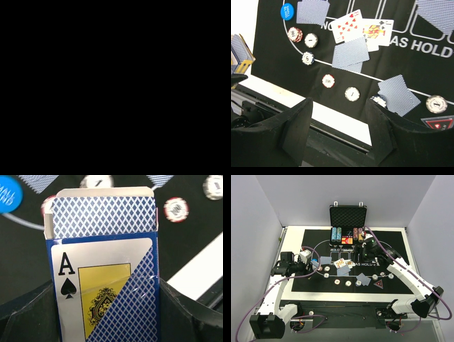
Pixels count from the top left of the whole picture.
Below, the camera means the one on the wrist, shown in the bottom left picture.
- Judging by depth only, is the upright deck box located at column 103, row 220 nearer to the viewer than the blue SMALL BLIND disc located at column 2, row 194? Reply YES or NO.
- YES
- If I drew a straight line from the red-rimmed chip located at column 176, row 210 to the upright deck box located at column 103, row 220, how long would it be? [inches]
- 9.1 inches
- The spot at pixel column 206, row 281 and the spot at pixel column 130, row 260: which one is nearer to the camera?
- The spot at pixel column 130, row 260
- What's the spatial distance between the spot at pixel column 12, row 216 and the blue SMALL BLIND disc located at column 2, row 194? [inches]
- 1.3 inches
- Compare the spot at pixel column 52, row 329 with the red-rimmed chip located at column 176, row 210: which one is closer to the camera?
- The spot at pixel column 52, row 329
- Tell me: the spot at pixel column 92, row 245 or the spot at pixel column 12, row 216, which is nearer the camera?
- The spot at pixel column 92, row 245
